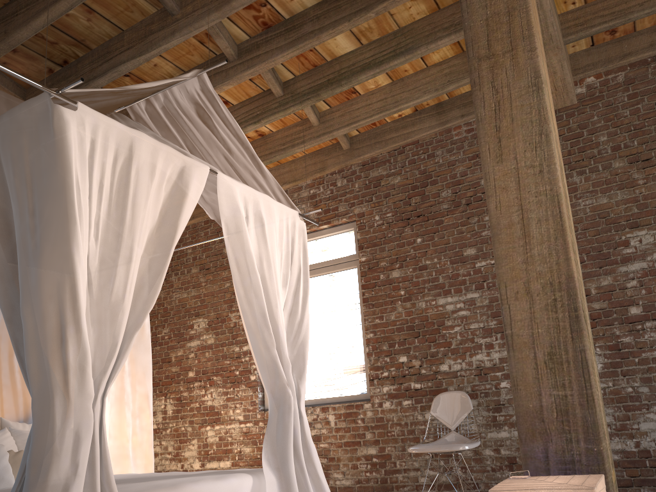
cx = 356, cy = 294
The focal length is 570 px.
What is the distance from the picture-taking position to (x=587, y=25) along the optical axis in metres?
4.19

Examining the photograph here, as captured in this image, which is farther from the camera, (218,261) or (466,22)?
(218,261)

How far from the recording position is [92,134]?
2.35 m

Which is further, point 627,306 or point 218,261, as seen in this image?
point 218,261

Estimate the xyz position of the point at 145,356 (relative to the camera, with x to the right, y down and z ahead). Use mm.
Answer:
(-1616, 473, 4332)

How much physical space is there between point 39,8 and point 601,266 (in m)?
4.28

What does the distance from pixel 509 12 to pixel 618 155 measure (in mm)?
2667

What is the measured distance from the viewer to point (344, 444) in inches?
209

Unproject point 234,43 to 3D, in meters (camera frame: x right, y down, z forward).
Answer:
(-0.90, -1.86, 4.17)

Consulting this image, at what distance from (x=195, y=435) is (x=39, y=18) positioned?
424 centimetres

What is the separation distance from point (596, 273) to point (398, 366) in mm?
1864

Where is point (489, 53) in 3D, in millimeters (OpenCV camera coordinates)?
(553, -1012, 2369)

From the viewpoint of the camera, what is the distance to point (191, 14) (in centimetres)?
363

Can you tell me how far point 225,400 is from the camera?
606cm

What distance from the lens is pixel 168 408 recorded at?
21.0 ft

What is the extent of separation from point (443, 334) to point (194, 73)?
301 centimetres

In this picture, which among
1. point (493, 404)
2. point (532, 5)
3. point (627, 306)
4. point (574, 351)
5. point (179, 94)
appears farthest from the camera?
point (493, 404)

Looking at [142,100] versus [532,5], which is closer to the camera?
[532,5]

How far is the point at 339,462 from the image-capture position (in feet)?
17.4

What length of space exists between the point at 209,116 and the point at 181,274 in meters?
3.60

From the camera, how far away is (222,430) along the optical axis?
19.7 feet

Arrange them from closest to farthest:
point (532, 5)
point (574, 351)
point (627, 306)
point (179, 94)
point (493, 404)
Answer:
point (574, 351) → point (532, 5) → point (179, 94) → point (627, 306) → point (493, 404)

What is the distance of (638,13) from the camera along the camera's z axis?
13.3 ft
